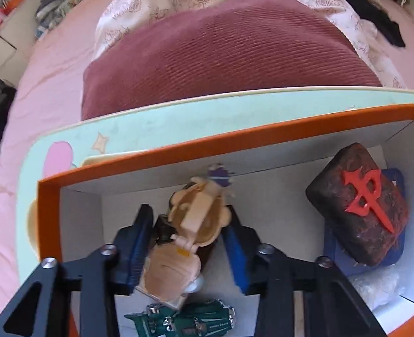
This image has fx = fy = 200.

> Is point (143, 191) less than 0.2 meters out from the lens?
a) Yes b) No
a
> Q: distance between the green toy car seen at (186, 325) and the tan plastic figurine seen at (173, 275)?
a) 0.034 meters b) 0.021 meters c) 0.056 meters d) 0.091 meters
c
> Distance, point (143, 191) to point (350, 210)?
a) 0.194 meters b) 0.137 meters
b
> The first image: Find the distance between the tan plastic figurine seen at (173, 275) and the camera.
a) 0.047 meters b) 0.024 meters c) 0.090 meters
c
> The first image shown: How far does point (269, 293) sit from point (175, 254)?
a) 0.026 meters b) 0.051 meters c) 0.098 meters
b
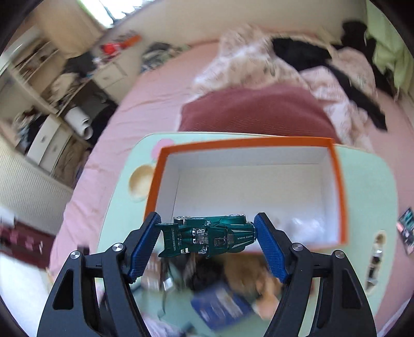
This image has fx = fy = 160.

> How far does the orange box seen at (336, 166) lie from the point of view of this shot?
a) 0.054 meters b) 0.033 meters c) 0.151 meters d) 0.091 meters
c
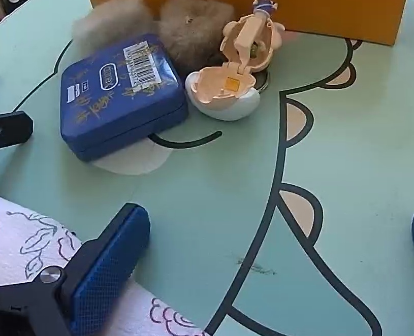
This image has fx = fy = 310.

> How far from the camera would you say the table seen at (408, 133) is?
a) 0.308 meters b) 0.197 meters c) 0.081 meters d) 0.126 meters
d
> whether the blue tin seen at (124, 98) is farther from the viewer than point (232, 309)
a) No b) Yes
b
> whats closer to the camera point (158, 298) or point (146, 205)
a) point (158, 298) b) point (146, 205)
a
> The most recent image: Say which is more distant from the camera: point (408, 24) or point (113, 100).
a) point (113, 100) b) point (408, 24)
b
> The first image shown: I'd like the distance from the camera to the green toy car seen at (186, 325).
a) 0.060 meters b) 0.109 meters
b
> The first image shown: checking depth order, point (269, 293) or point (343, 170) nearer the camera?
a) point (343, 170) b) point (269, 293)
b
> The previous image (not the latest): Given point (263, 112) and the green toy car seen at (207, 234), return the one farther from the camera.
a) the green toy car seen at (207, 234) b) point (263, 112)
b
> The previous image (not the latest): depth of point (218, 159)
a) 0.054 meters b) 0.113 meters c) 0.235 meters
c
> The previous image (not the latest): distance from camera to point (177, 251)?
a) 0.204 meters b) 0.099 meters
b
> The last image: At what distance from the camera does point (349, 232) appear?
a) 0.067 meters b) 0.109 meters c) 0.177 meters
b
